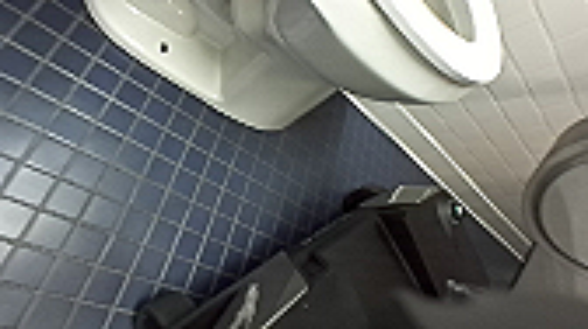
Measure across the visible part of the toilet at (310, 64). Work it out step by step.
Real span ≈ 60.5 cm
Edge pixels: (148, 64), (498, 64)
Span in the image = 498 - 148 = 350 px
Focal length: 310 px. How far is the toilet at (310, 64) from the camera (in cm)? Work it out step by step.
Depth = focal length * real span / span in the image = 310 * 60.5 / 350 = 53.6 cm
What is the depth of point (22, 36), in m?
0.498
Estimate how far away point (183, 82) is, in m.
0.635
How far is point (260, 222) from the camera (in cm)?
72.5
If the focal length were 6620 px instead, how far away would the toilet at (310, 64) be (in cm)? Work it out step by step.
Depth = focal length * real span / span in the image = 6620 * 60.5 / 350 = 1144.3 cm
